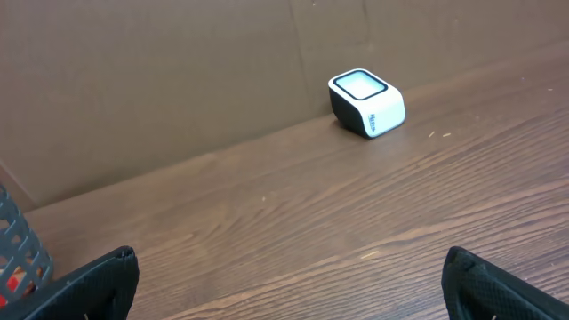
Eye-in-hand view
<question>How far do I shift left or right to line up with the scanner seen at (366,103)? No need to be exact.</question>
<answer>13 centimetres to the right</answer>
<question>What's the remaining forward stroke to the scanner seen at (366,103)? No need to be exact.</question>
<answer>41 centimetres</answer>
